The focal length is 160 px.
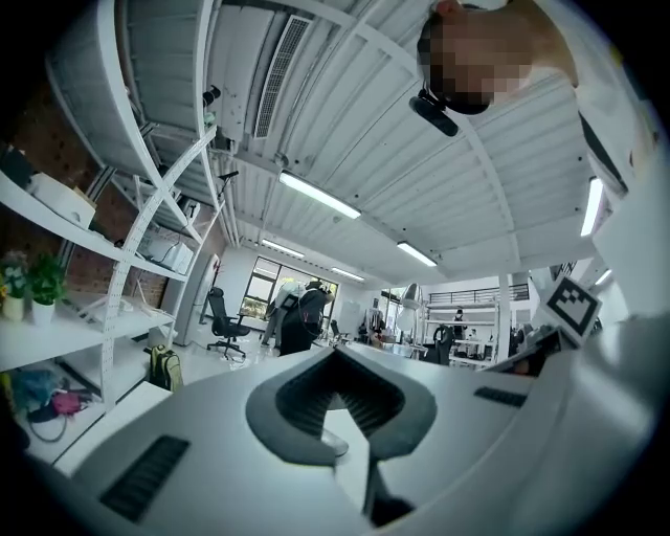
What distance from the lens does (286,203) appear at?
2.915 meters

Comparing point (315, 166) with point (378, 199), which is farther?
point (378, 199)

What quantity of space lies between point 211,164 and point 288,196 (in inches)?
54.53

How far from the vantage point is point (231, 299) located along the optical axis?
4.342 metres

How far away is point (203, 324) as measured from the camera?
3184mm

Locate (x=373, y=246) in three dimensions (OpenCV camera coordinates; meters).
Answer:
(0.927, -0.522, 3.805)

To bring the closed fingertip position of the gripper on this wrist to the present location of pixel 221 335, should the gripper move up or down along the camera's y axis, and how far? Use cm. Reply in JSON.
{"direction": "down", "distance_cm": 103.0}

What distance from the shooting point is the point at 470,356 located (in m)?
2.999

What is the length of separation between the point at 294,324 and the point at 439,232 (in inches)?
118.52

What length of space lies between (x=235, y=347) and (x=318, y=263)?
337.2 centimetres

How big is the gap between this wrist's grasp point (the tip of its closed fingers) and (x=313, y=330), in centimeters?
161.1

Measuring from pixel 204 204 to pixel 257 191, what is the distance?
143.4cm

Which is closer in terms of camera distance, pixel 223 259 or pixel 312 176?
pixel 312 176

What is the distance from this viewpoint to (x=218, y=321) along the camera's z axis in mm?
2115

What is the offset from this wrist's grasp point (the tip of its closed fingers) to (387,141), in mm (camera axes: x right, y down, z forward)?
(586, -1487, 1359)

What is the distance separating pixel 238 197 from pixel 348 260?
3326mm

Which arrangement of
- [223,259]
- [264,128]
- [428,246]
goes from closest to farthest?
1. [264,128]
2. [428,246]
3. [223,259]

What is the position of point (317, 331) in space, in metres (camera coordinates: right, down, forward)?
(-0.189, 0.680, 1.614)

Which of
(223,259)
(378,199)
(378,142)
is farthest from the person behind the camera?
(223,259)

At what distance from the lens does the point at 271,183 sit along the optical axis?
2.442 m

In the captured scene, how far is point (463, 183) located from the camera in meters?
1.636

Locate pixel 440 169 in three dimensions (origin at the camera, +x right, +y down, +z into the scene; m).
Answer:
(1.311, -1.239, 1.578)

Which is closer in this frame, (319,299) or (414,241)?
(319,299)

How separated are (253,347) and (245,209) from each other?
312.8cm

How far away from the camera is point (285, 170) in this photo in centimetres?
170.2

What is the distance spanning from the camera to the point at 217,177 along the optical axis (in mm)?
1417

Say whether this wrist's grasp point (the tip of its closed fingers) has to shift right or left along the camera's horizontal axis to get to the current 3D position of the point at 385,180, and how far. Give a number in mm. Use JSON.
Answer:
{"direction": "right", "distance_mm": 701}
